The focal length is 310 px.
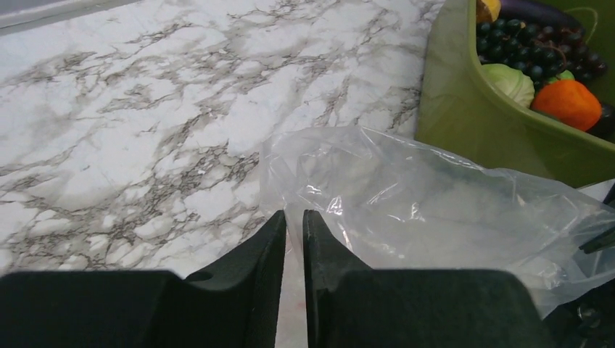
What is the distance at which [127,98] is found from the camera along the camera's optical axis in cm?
40.8

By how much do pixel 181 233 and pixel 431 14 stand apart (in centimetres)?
62.7

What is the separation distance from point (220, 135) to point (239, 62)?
0.434 ft

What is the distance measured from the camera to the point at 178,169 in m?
0.383

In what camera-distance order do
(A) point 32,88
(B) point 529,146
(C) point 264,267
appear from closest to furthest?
(C) point 264,267 < (B) point 529,146 < (A) point 32,88

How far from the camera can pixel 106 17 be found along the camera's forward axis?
0.456m

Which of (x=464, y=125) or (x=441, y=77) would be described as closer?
(x=464, y=125)

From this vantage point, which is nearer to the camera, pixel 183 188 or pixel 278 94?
pixel 183 188

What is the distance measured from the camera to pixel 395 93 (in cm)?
51.9

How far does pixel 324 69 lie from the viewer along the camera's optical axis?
507mm

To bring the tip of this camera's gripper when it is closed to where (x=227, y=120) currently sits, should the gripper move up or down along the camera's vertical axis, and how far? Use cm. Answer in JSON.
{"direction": "up", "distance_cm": 9.6}

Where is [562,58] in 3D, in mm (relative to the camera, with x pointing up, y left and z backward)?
(165, -347, -428)

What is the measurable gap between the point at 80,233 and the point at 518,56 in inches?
22.83

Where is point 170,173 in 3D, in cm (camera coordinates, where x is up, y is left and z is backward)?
(0.5, 16.9, -37.8)

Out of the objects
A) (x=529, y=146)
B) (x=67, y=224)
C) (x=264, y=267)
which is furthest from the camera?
(x=529, y=146)

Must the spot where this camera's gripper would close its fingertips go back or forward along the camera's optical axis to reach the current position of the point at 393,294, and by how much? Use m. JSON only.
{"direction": "back", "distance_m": 0.116}

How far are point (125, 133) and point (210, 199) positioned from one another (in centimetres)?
13.6

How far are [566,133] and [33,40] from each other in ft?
2.132

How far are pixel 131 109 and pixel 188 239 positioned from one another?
191mm

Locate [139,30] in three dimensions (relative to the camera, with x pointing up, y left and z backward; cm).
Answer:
(21.9, 25.2, -46.0)

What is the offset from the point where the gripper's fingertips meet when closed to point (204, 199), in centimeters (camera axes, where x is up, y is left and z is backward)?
(-0.7, 11.9, -22.6)

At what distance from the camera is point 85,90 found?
0.400m

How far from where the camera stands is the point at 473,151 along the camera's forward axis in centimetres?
39.8

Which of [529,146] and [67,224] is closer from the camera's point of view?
[67,224]

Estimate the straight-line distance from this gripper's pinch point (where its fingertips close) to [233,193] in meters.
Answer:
0.252

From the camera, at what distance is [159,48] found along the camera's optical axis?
453 millimetres

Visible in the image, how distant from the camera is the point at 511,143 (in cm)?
35.7
